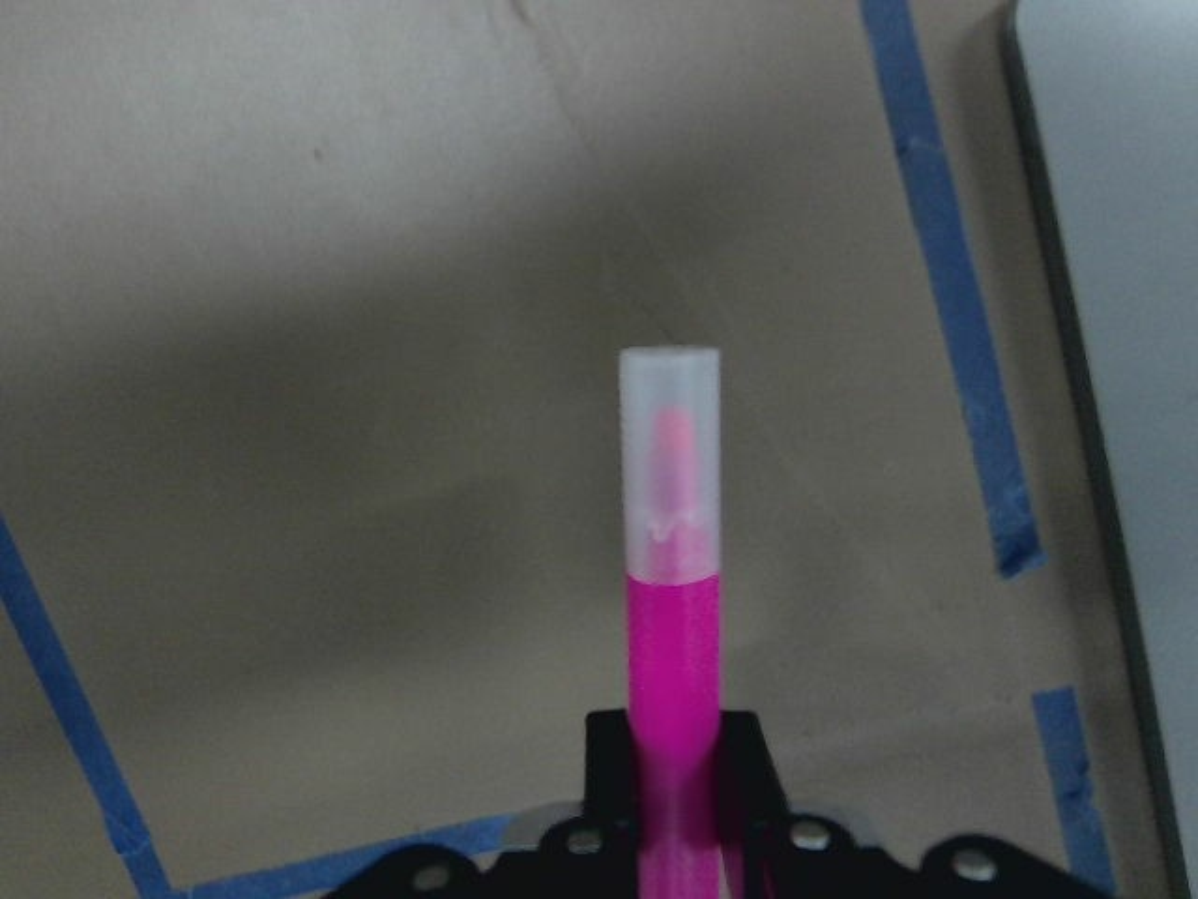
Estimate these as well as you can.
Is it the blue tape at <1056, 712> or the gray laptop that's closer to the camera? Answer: the gray laptop
